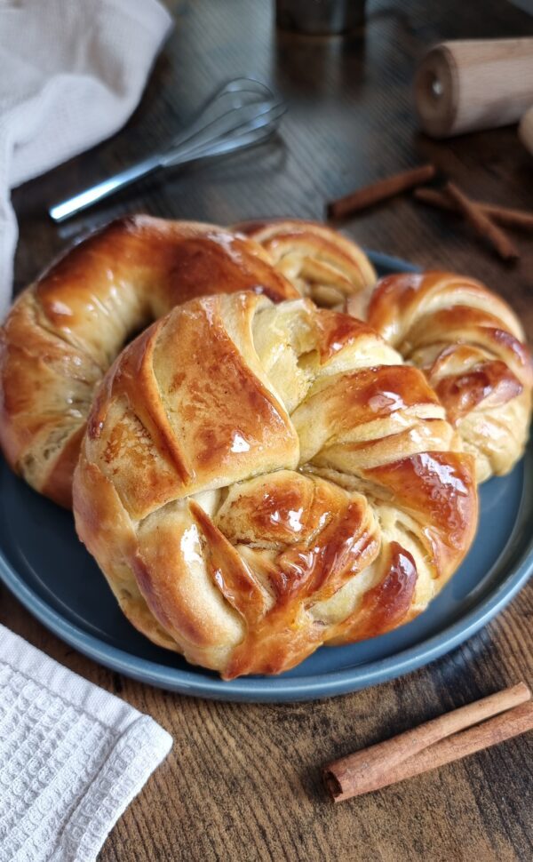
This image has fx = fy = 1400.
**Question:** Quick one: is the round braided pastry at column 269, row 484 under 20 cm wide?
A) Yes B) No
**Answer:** A

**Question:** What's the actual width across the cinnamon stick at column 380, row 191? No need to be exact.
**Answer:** 1 cm

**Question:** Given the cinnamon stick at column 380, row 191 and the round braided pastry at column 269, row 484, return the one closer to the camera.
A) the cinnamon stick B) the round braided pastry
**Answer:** B

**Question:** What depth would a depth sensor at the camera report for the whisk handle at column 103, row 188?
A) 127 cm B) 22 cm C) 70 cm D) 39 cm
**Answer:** C

